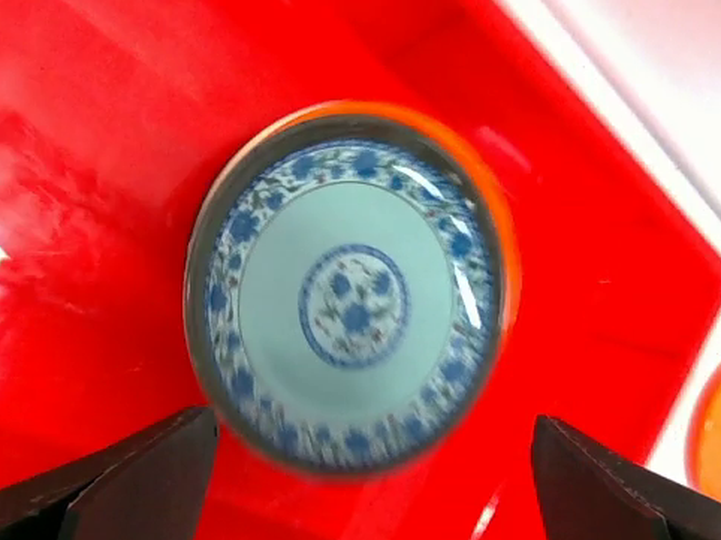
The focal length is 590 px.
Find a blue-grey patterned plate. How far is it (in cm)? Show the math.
Position in the image: (344, 270)
Edge pixels: (344, 117), (344, 474)
Apparent span = 474 - 117 = 357 px
Real span ≈ 14.7 cm
Depth = focal length * real span / apparent span = 590 * 14.7 / 357 = 24.3 cm
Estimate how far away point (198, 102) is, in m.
0.245
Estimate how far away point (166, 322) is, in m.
0.255
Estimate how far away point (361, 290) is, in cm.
24.2
